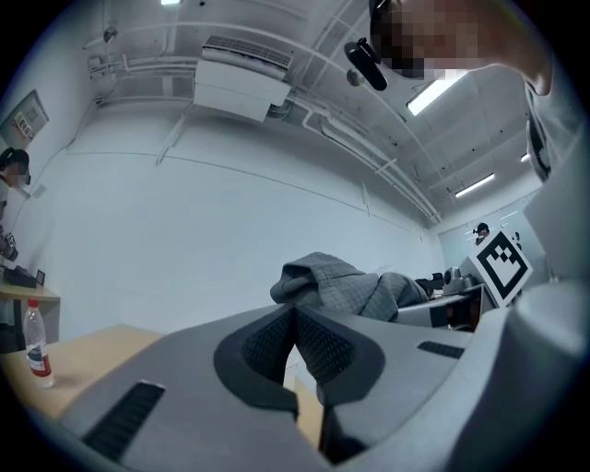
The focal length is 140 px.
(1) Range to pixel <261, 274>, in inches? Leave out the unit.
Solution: 40.7
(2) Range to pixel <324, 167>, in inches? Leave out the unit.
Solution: 74.8
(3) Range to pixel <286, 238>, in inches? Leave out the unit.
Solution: 48.5
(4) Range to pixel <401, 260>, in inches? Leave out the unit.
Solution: 83.5
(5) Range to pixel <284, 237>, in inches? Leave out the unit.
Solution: 48.3
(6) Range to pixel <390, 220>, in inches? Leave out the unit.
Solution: 91.7
